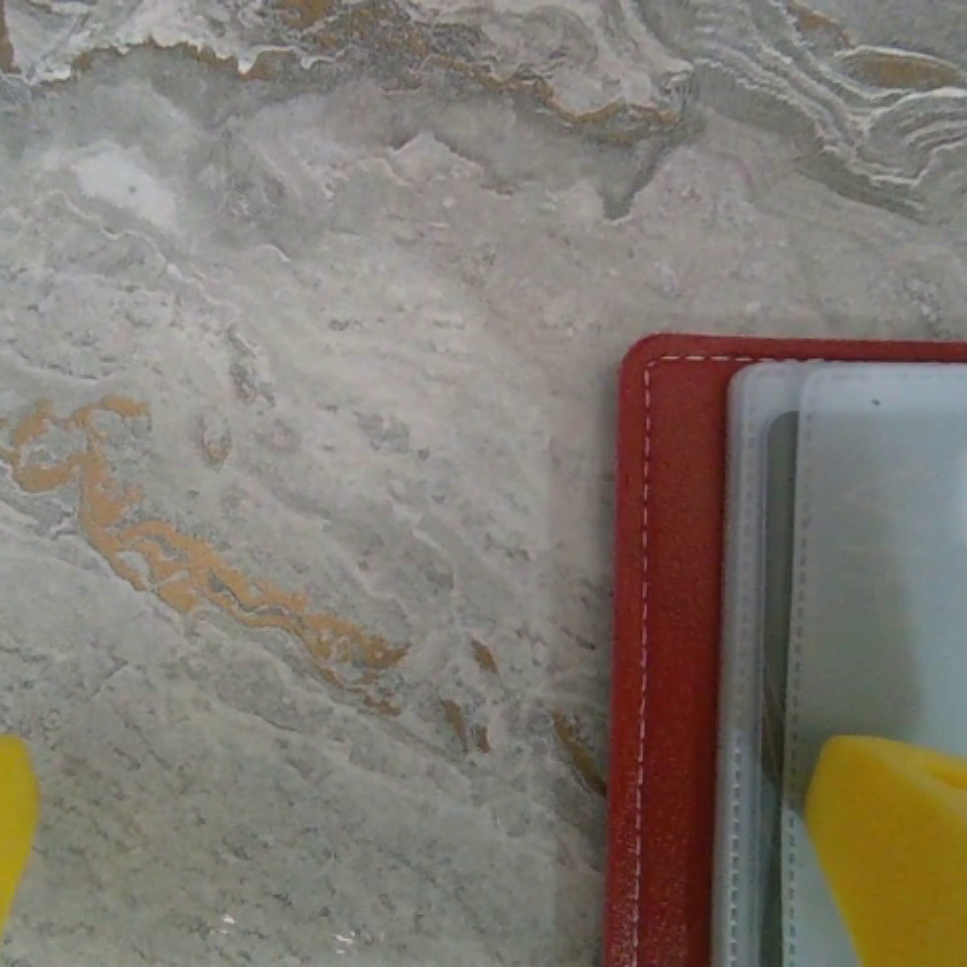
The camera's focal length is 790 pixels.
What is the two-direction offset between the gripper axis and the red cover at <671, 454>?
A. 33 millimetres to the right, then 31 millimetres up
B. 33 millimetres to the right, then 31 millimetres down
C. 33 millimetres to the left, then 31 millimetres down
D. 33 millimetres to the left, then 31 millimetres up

A

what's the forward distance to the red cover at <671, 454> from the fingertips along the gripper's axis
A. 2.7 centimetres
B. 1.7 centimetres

A

